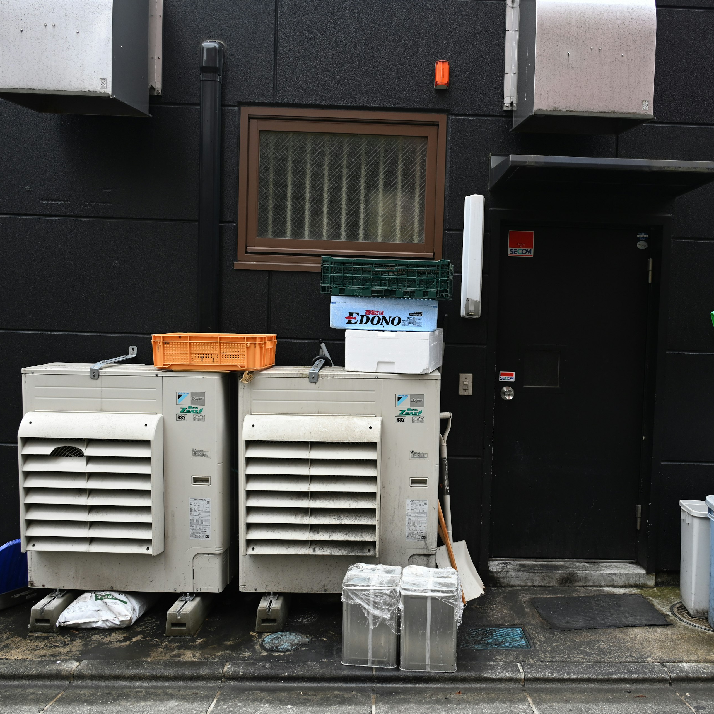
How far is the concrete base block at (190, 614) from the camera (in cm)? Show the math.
Opposite edges: (165, 634), (214, 595)
Real size ≈ 37.3 cm
Size in the image = √((214 - 165)² + (634 - 595)²) = 63 px
Focal length ≈ 620 px
Distance from the camera = focal length · real size / size in the image = 620 · 37.3 / 63 = 367.1 cm
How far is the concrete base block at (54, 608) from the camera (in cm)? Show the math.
Opposite edges: (29, 631), (81, 592)
Real size ≈ 38.5 cm
Size in the image = √((81 - 29)² + (631 - 592)²) = 65 px
Distance from the camera = focal length · real size / size in the image = 620 · 38.5 / 65 = 367.2 cm
